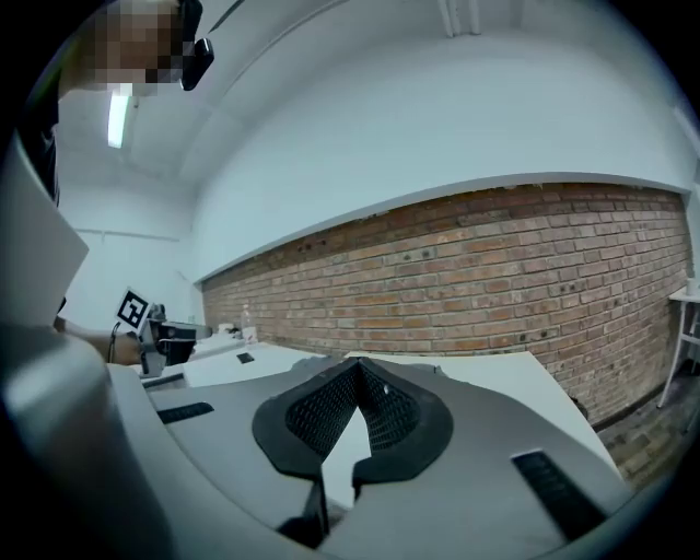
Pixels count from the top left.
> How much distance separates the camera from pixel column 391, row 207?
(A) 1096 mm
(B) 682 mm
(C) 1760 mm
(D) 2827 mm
B
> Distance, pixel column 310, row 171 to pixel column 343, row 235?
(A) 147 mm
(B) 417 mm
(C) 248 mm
B
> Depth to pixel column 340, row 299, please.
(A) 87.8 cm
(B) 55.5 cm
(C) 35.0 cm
A
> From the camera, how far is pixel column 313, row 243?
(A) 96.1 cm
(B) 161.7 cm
A
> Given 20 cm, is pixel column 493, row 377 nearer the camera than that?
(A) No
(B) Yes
A
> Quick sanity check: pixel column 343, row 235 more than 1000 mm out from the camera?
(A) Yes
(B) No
B
